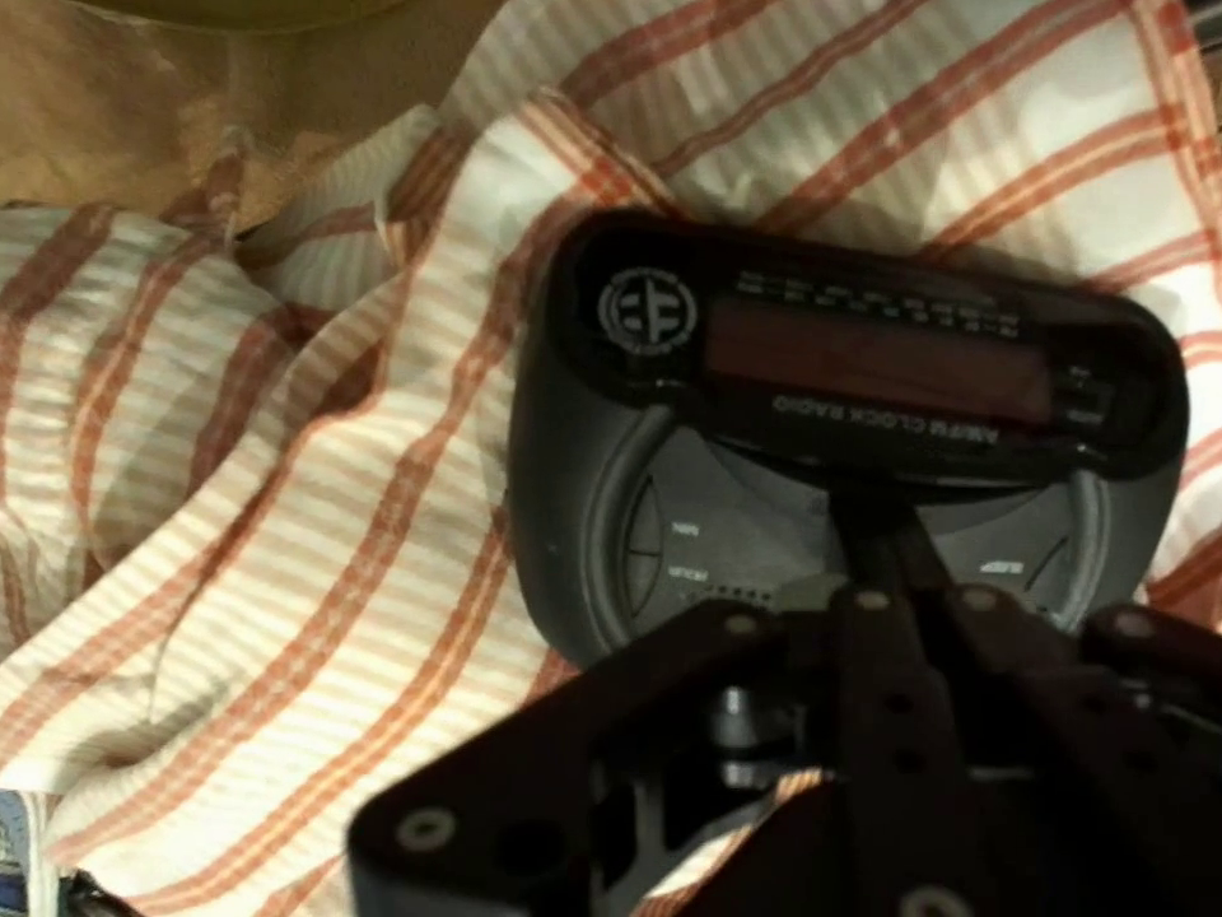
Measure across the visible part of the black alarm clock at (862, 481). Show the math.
Physical size ≈ 13.6 cm
Edge pixels: (511, 422), (1161, 531)
Size in the image = √((1161 - 511)² + (531 - 422)²) = 659 px
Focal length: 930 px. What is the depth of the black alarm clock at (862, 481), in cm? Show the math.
Depth = focal length · physical size / size in the image = 930 · 13.6 / 659 = 19.2 cm
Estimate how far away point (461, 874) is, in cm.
8.2
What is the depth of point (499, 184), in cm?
18.2
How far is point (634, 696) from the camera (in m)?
0.105
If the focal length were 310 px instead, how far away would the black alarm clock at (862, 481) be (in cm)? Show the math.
Depth = focal length · physical size / size in the image = 310 · 13.6 / 659 = 6.4 cm
